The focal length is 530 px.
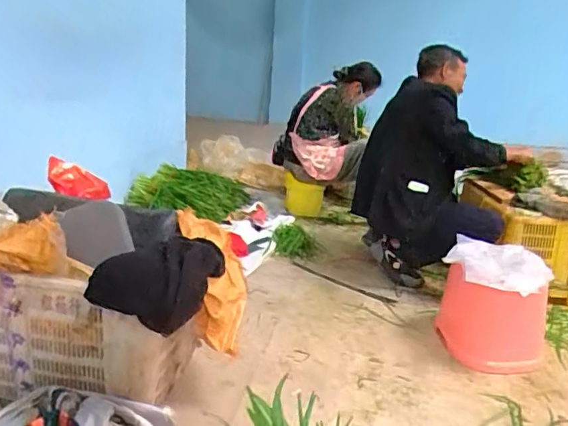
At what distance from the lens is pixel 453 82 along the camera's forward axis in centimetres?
189.6

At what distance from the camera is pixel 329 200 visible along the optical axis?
2759mm

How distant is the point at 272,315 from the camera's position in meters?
1.76

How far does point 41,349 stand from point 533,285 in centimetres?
125.7

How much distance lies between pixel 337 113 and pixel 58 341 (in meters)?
1.78

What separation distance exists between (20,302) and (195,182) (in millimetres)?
1528

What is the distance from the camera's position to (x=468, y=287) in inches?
78.56

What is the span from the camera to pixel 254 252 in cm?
218.0

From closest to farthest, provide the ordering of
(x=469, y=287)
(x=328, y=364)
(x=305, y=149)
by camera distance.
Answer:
(x=328, y=364) < (x=469, y=287) < (x=305, y=149)

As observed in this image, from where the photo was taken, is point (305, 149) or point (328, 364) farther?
point (305, 149)

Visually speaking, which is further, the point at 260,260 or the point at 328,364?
the point at 260,260

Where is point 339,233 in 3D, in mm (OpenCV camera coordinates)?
(255, 93, 2395)

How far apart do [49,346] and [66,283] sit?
16.4 cm

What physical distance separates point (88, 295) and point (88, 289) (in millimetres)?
13

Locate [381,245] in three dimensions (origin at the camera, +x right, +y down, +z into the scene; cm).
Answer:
(38.6, 12.8, 207.8)

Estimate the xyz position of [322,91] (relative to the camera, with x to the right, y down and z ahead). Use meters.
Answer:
(0.182, -0.572, 2.478)

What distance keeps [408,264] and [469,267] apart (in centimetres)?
65.0

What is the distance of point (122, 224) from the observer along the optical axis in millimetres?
1359

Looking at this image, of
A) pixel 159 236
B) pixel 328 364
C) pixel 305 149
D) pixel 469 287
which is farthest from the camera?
pixel 305 149

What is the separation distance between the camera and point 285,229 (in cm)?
239.2

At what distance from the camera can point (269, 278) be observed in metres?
2.02

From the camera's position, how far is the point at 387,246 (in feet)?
6.79

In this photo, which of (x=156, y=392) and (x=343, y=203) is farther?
(x=343, y=203)
